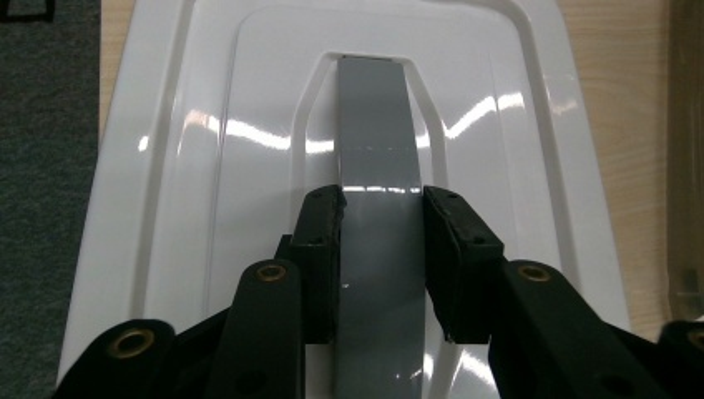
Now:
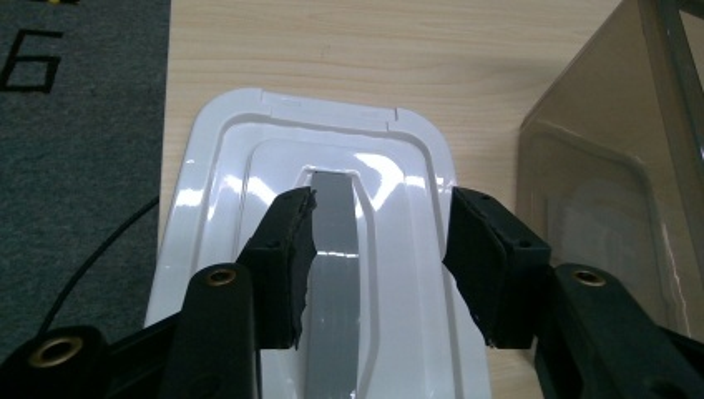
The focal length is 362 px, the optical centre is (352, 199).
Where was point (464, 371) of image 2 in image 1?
hidden
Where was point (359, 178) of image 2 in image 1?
[416, 68]
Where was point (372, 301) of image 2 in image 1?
hidden
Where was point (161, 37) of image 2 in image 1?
out of view
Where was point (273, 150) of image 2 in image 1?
[272, 25]
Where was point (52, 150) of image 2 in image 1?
[60, 83]
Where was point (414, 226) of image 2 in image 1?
[505, 144]
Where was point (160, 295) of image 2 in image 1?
[92, 264]
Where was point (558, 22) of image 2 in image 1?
out of view
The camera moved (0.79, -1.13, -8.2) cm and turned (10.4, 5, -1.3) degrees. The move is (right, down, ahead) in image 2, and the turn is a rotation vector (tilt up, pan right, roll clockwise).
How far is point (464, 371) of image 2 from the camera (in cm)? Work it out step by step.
Same point in image 1: hidden, so can't triangulate
Depth ≈ 19.1 cm
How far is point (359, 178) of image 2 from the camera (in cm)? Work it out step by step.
Same point in image 1: (416, 68)
Lens distortion: small
Without the rotation = (416, 68) rotated by (-10.4, -5, 1.3) degrees = (384, 141)
Parallax in y = 141 - 178 = -37 px
Pixels from centre = 141 - 199 = -58 px
Depth = (focal length * move down - pixels from centre * move ahead) / parallax = (362 * (-1.13) - (-58) * (-8.2)) / (-37) = (-409.06 - 475.6) / (-37) = -884.66 / (-37) = 23.9 cm
